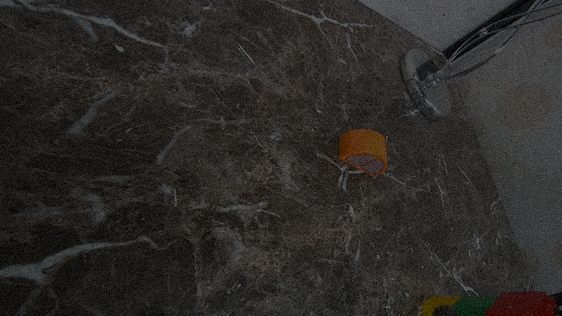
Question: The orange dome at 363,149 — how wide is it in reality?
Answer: ~0.056 meters.

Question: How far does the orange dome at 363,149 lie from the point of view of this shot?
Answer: ~0.309 meters.

